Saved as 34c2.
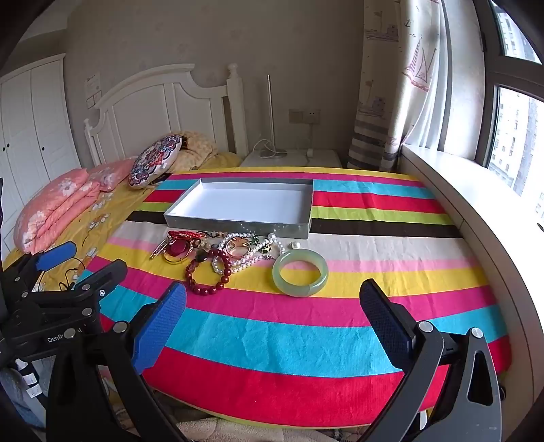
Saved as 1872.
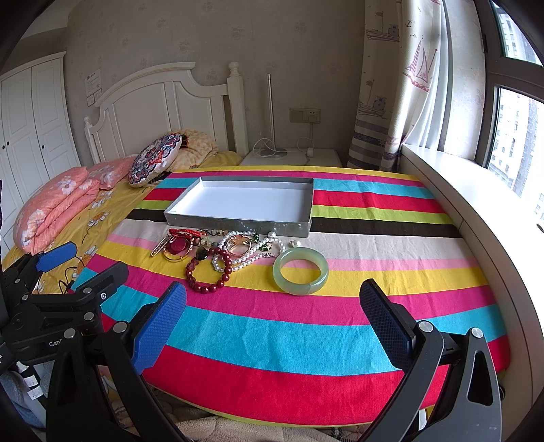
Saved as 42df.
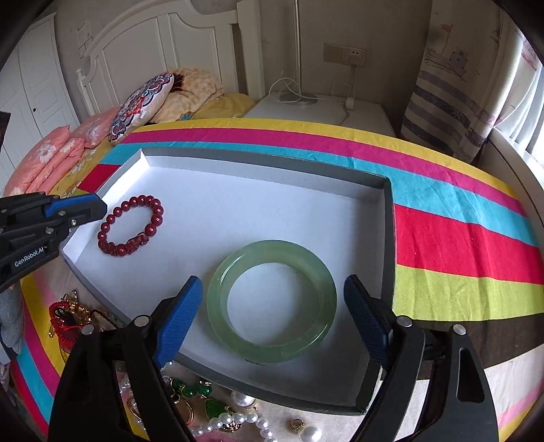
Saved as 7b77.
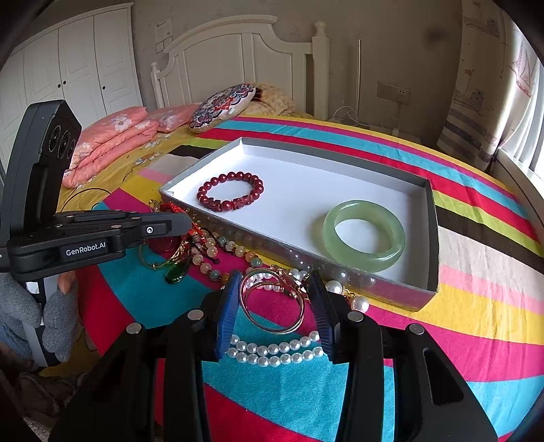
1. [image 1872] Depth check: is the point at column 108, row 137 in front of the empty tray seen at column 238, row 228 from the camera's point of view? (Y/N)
N
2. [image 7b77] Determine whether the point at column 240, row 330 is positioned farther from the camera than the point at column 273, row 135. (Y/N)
N
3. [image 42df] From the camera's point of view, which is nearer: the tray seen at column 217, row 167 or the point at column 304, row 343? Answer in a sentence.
Measured from the camera, the closer of the tray seen at column 217, row 167 and the point at column 304, row 343 is the point at column 304, row 343.
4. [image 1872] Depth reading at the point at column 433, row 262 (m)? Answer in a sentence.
The point at column 433, row 262 sits 0.279 m from the camera.
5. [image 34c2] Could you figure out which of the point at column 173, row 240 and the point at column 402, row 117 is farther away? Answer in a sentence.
Looking at the point at column 173, row 240 and the point at column 402, row 117, the one further back is the point at column 402, row 117.
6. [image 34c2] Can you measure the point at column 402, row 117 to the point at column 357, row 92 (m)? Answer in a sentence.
The distance separating the point at column 402, row 117 and the point at column 357, row 92 is roughly 0.557 m.
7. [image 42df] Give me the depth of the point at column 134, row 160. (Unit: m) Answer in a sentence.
The photo places the point at column 134, row 160 at a depth of 0.217 m.
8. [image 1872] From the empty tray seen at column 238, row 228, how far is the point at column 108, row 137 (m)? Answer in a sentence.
The real-world distance between the empty tray seen at column 238, row 228 and the point at column 108, row 137 is approximately 1.740 m.
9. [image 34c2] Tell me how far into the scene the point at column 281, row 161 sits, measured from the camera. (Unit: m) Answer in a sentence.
The camera sees the point at column 281, row 161 at a depth of 1.034 m.
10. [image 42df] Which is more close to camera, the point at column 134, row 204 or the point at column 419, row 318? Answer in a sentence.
Of the point at column 134, row 204 and the point at column 419, row 318, the lower depth value goes to the point at column 419, row 318.
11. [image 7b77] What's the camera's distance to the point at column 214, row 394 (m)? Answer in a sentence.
The point at column 214, row 394 has a depth from the camera of 0.100 m.
